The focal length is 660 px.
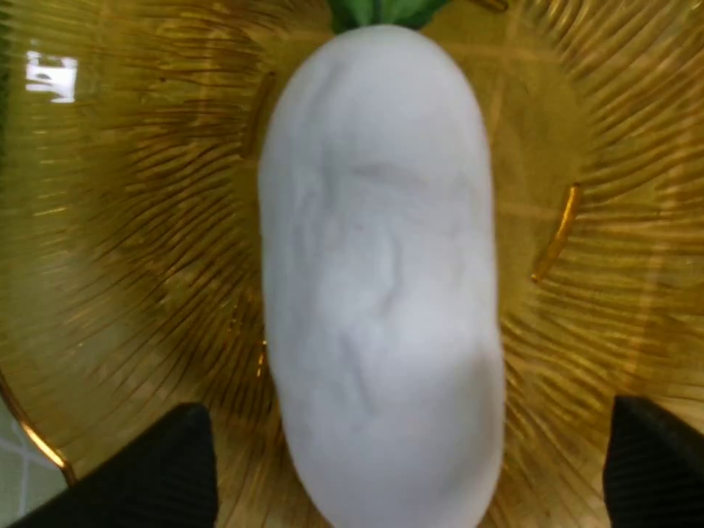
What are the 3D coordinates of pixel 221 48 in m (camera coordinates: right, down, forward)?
(-0.038, -0.064, 0.202)

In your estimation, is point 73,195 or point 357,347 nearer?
point 357,347

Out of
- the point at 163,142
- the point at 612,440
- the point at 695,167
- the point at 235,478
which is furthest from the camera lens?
the point at 163,142

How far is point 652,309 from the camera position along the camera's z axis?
155 mm

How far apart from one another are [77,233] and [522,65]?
13.5cm

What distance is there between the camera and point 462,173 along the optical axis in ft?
0.42

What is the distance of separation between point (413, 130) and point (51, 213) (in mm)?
123

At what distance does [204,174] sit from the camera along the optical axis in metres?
0.20

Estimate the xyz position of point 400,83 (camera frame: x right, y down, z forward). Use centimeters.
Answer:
(1.0, -3.6, 13.2)

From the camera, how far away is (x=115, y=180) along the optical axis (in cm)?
20.6

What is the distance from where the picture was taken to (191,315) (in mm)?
203

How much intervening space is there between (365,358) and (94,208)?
0.381 ft

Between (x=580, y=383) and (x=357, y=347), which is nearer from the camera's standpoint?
(x=357, y=347)

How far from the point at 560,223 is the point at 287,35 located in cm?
9.5

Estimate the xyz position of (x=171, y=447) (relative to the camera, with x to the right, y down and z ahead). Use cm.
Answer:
(-2.7, 2.7, 10.0)

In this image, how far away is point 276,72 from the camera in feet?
0.65

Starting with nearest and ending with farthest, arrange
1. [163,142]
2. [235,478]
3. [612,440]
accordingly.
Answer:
[612,440] → [235,478] → [163,142]

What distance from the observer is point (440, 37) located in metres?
0.18

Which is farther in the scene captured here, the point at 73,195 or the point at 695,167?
the point at 73,195

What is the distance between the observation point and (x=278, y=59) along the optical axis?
0.20 metres

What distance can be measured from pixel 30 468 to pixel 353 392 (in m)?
0.16

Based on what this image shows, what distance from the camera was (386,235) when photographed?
0.13m
